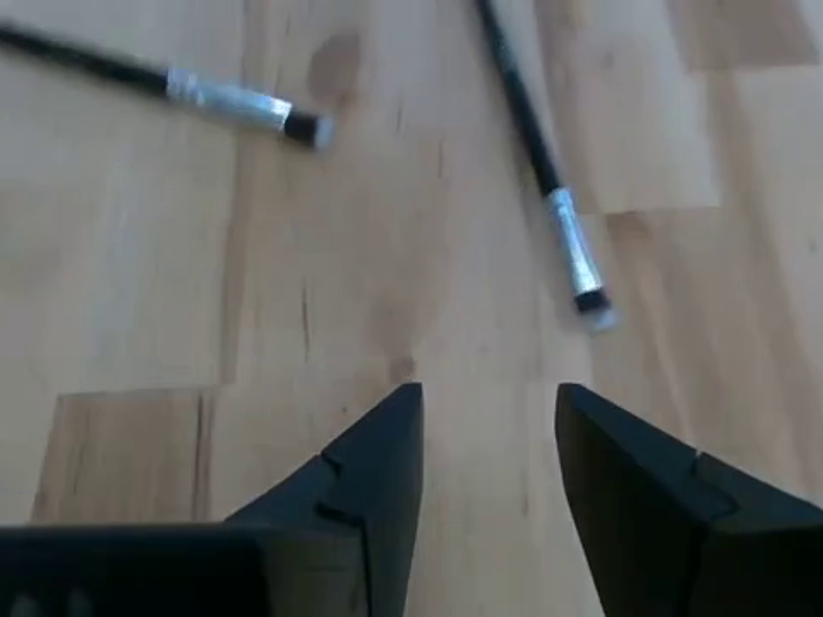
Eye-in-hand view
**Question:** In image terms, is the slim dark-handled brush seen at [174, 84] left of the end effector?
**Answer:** Yes.

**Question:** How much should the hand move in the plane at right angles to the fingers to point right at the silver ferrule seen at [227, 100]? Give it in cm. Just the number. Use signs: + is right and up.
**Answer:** [-7.6, 5.6]

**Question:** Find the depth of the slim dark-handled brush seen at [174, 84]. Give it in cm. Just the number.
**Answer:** 16.7

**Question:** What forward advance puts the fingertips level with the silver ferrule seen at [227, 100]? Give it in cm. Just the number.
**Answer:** 8.0

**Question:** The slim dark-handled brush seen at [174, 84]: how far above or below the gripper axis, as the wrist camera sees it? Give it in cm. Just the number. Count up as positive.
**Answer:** 6.1

